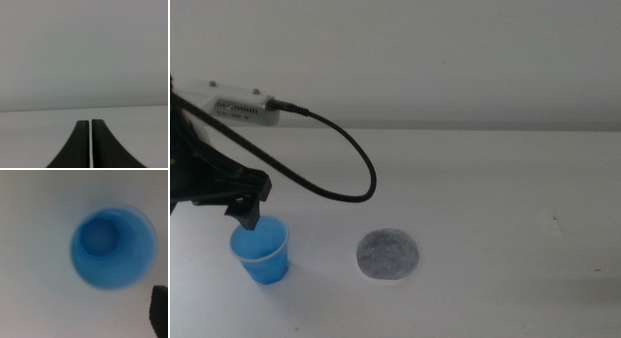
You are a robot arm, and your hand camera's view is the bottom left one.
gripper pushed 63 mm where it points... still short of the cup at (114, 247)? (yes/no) yes
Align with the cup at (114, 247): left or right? right
